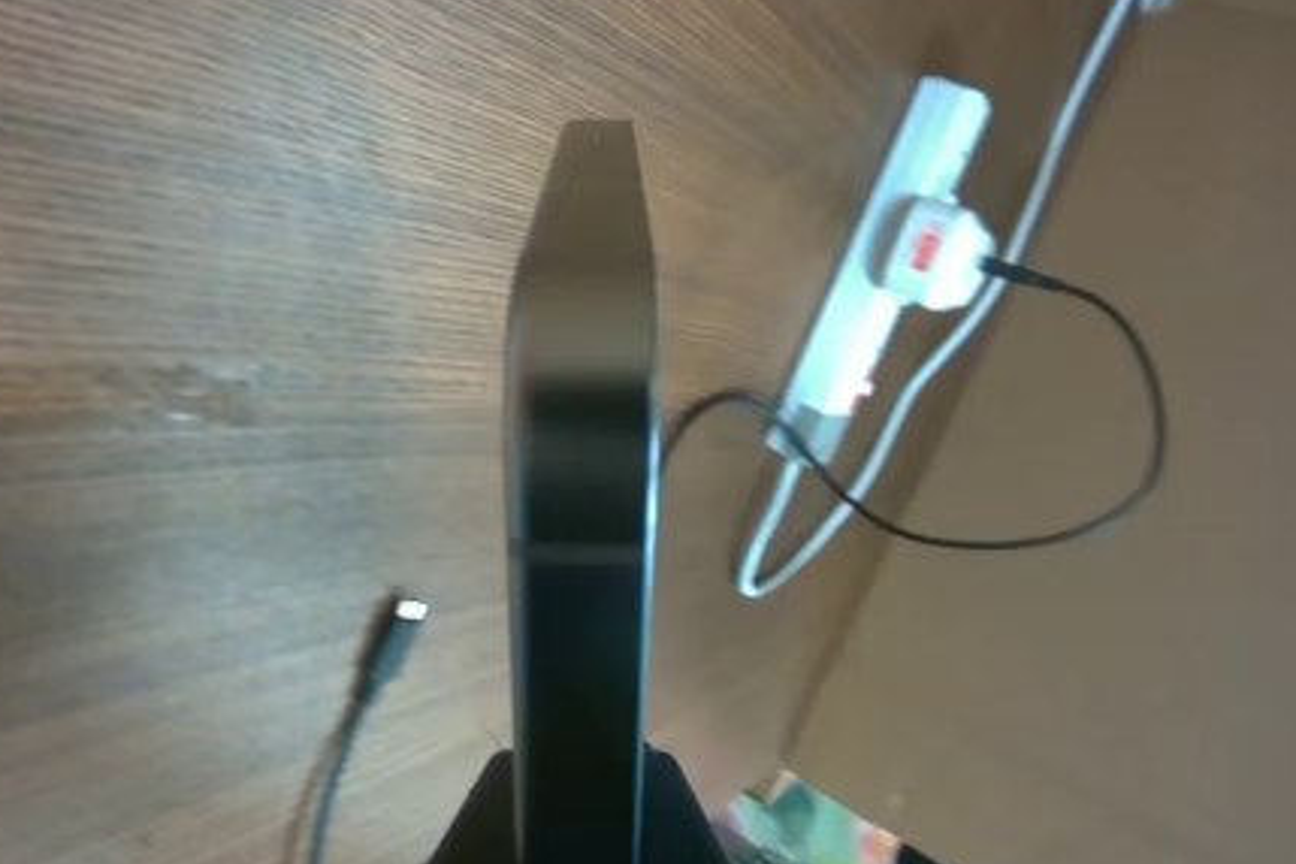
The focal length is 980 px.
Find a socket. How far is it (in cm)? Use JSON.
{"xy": [934, 140], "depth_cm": 48.3}
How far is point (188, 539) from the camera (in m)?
0.24
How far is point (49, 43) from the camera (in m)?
0.17
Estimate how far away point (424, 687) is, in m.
0.36
